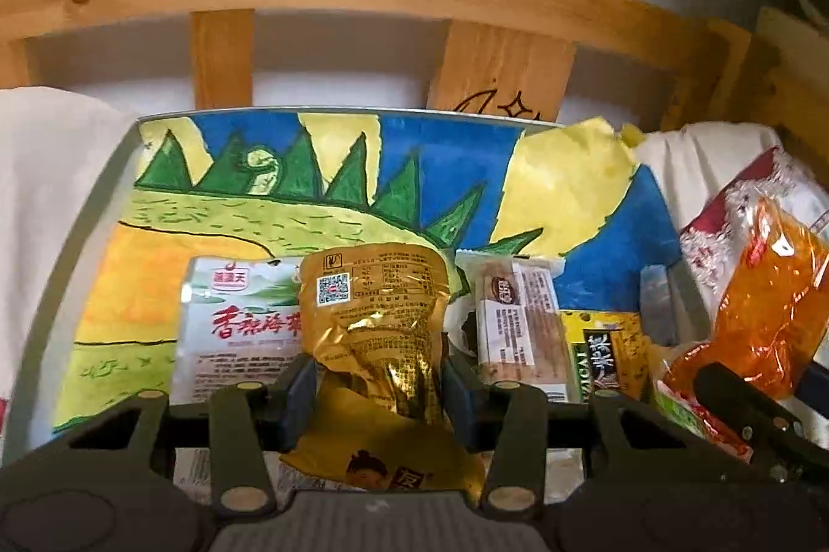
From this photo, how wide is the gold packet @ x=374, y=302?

0.052 m.

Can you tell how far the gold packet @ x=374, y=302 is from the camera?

0.168 m.

